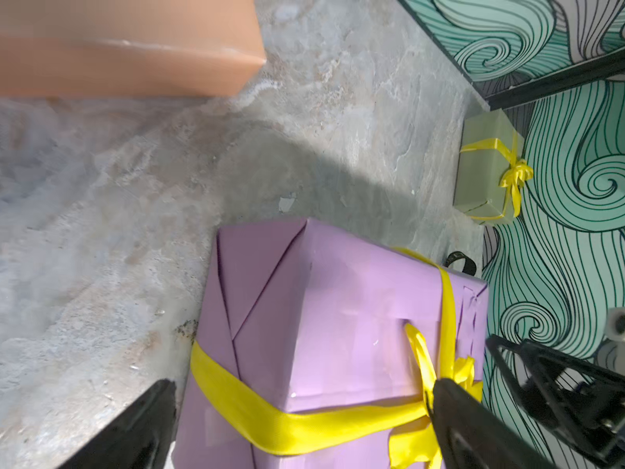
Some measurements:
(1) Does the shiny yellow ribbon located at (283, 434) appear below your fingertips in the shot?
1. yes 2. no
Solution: 1
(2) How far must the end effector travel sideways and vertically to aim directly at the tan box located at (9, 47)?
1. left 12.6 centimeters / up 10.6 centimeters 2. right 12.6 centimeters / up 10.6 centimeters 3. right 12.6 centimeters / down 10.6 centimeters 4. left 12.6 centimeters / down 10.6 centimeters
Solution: 1
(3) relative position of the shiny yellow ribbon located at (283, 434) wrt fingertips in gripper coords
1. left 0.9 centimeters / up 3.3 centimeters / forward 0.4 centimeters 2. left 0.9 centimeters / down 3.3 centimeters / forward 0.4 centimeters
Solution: 2
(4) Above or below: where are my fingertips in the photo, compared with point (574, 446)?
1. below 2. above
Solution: 2
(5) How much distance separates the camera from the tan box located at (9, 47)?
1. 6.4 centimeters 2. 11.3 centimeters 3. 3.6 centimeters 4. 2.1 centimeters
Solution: 2
